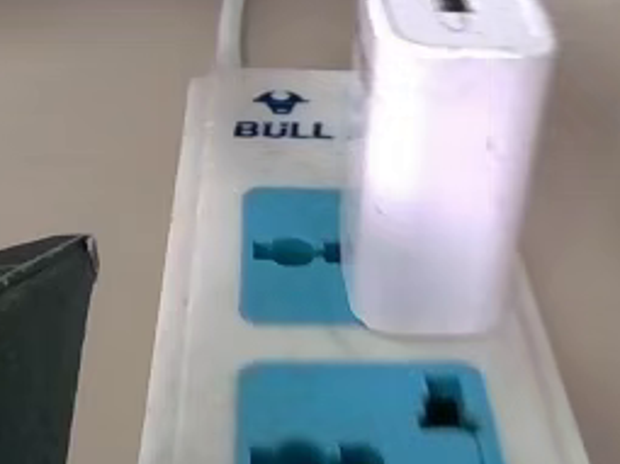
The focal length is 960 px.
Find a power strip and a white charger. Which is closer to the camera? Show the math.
Power strip: at (263, 127), depth ≈ 18.9 cm
White charger: at (458, 47), depth ≈ 12.2 cm
Comparison: 12.2 < 18.9
Closer to the camera: white charger
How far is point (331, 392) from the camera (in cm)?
13.4
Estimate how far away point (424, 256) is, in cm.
13.7
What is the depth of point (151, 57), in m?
0.27
